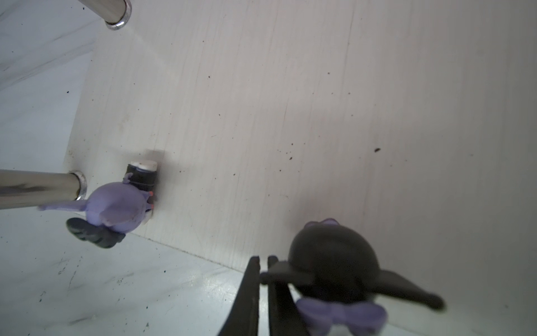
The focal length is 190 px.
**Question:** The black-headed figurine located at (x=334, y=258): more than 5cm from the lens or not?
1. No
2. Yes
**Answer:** 2

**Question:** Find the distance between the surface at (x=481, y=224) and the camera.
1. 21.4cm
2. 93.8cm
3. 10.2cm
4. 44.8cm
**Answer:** 3

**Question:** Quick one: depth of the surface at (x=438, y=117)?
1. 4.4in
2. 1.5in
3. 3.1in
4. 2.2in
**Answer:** 1

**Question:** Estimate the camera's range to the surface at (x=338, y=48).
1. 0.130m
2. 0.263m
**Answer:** 1

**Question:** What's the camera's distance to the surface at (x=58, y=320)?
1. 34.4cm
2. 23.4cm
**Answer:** 2

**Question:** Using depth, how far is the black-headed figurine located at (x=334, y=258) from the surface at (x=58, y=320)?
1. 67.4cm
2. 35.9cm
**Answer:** 2

